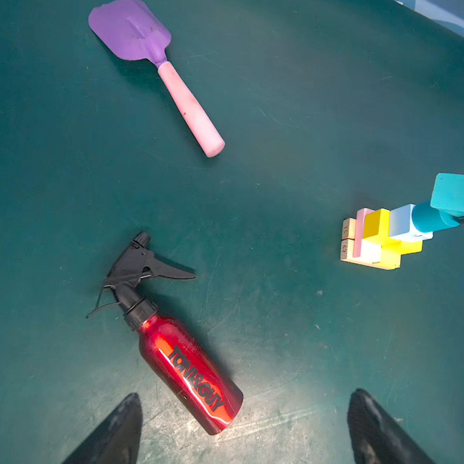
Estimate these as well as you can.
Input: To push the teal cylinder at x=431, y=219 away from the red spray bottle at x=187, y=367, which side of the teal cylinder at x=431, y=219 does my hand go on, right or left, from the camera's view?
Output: left
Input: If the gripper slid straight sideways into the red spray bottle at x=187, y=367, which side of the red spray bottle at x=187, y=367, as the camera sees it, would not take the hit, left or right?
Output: left
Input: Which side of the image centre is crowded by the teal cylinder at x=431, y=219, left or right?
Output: right
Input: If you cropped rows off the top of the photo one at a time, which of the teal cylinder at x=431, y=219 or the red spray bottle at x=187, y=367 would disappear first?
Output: the teal cylinder
